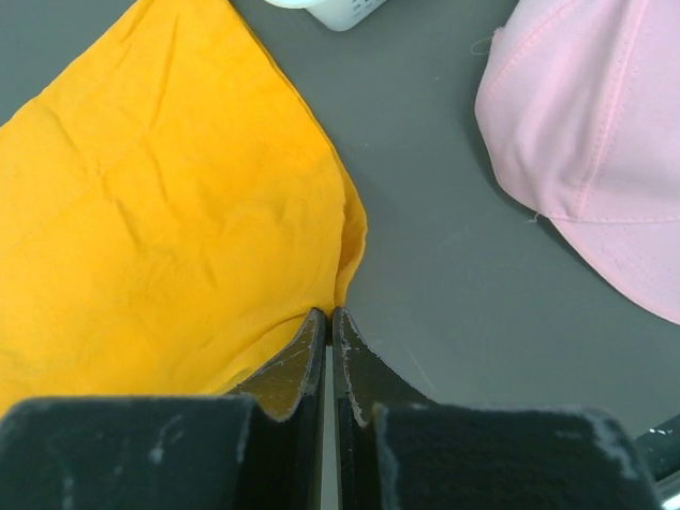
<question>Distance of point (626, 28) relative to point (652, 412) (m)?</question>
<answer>0.237 metres</answer>
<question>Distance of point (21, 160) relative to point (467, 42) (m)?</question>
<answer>0.416 metres</answer>
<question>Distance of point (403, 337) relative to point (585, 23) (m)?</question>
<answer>0.221 metres</answer>
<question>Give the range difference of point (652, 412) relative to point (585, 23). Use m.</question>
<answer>0.058 metres</answer>
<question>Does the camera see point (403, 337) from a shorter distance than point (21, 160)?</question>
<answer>yes</answer>
